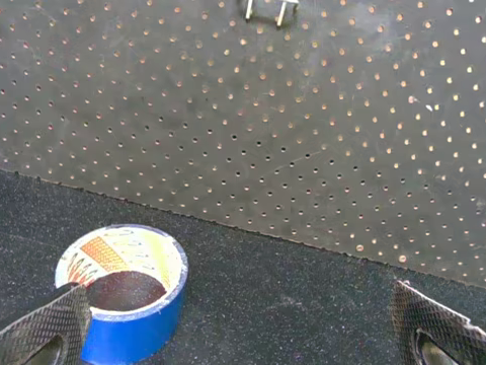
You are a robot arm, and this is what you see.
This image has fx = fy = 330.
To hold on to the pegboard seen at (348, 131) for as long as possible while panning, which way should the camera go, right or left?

right

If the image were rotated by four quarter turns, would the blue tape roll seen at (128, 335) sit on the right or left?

left

